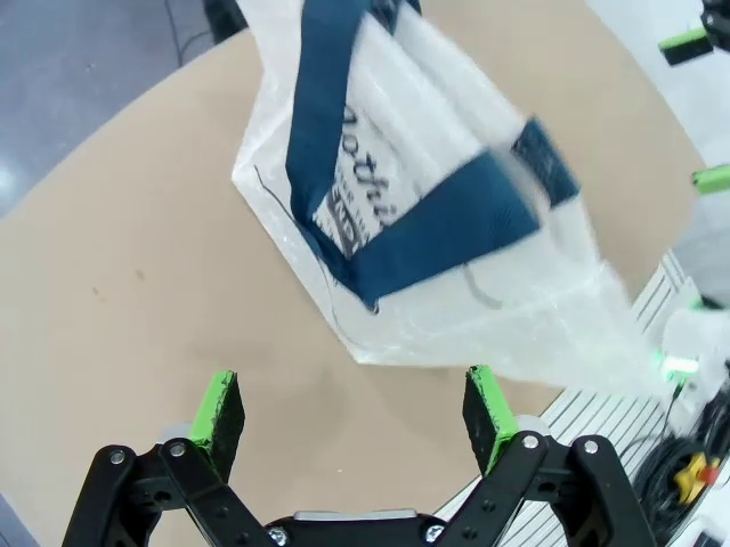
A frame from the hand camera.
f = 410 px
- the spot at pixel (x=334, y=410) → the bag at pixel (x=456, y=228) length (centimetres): 30
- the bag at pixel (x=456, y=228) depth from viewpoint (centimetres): 18
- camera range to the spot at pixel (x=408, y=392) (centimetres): 43
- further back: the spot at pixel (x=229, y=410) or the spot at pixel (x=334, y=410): spot at pixel (x=334, y=410)
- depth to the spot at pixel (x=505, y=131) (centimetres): 16
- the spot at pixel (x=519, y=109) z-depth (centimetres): 49
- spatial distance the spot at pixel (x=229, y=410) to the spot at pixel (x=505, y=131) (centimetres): 15
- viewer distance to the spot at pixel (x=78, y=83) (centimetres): 121
